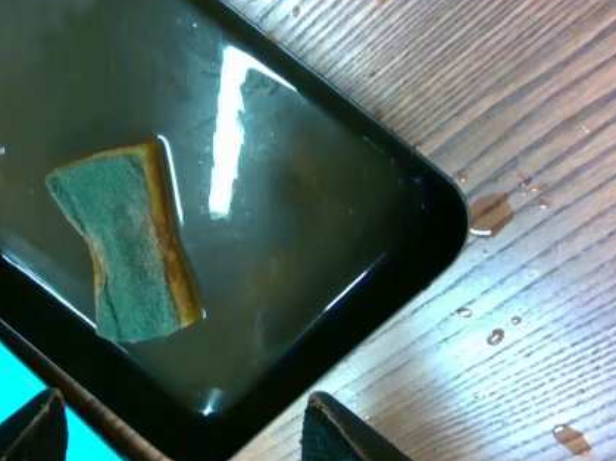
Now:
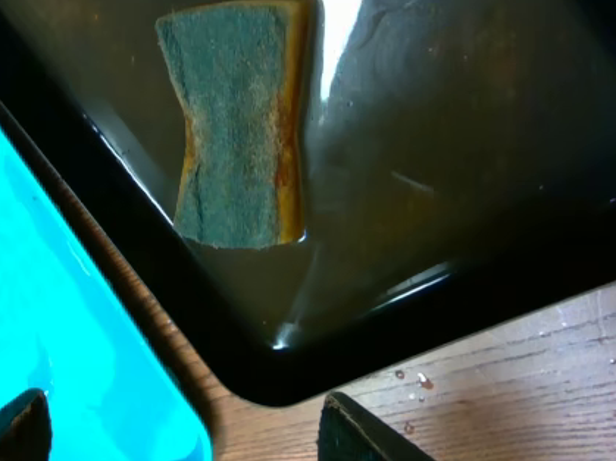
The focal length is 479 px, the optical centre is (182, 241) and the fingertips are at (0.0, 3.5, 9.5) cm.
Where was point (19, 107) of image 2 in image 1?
out of view
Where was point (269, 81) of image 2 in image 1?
[141, 206]
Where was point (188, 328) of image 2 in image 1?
[130, 416]
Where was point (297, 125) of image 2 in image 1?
[173, 231]
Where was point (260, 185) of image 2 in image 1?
[156, 284]
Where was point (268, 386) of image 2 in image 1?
[209, 449]
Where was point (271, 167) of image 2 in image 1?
[160, 268]
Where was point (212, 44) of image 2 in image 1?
[90, 189]
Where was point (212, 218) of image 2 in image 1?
[124, 318]
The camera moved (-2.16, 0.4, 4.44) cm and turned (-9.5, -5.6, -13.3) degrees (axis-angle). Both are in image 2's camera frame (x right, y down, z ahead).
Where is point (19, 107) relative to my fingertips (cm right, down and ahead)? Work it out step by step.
Match in image 1: out of view, so can't triangulate
Depth by eye ≈ 22.3 cm
Right of the camera = (x - centre x) * depth / focal length = (19 - 182) * 22.3 / 479 = -7.6 cm
Down from the camera = (y - centre y) * depth / focal length = (107 - 241) * 22.3 / 479 = -6.2 cm
From the fingertips = (right, down, depth) - fingertips = (-7.6, -6.2, 22.3) - (0.0, 3.5, 9.5) = (-7.6, -9.7, 12.8) cm
Is that point where the fingertips would close? no
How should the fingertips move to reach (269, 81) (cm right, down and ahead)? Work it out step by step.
Match in image 1: (141, 206)
Lens distortion: small
Corrected for the turn = (141, 206) rotated by (9.5, 5.6, 13.3) degrees = (206, 122)
Shift in x = 206 - 269 = -63 px
Pixels from centre = 206 - 182 = 24 px
Depth = (focal length * move right - pixels from centre * move ahead) / shift = (479 * (-2.16) - 24 * 4.44) / (-63) = (-1034.64 - 106.56) / (-63) = -1141.2 / (-63) = 18.1 cm
Right of the camera = (x - centre x) * depth / focal length = (269 - 182) * 18.1 / 479 = 3.3 cm
Down from the camera = (y - centre y) * depth / focal length = (81 - 241) * 18.1 / 479 = -6.0 cm
From the fingertips = (right, down, depth) - fingertips = (3.3, -6.0, 18.1) - (0.0, 3.5, 9.5) = (3.3, -9.5, 8.6) cm
Is that point where the fingertips would close? no
